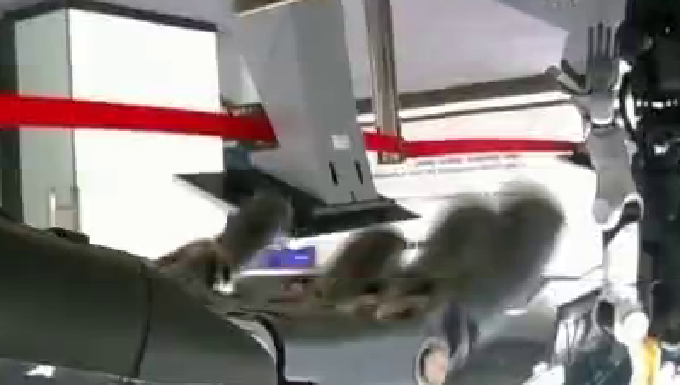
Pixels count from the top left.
Is it the surface at (311, 152) or the surface at (617, 195) that's closer to the camera? Reply in plain English.
The surface at (311, 152), by the look of it.
How far off is the surface at (155, 241) from whoever took this picture? Reply in plain English.
Approximately 3.65 metres.
What is the true 3D distance from the surface at (292, 62) to the surface at (617, 195)? Reply in plain English.
Approximately 0.95 metres.
Find out if the surface at (292, 62) is farther than 0.6 metres from the camera
yes
Give me the range from the camera to the surface at (665, 201). Reply in plain English.
Looks like 1.89 metres.
Please determine how far apart the surface at (155, 241) and the surface at (674, 326) are. Reply in plain English.
Approximately 2.48 metres.
Quick one: the surface at (674, 326) nearer the lens than the surface at (450, 184)?
yes
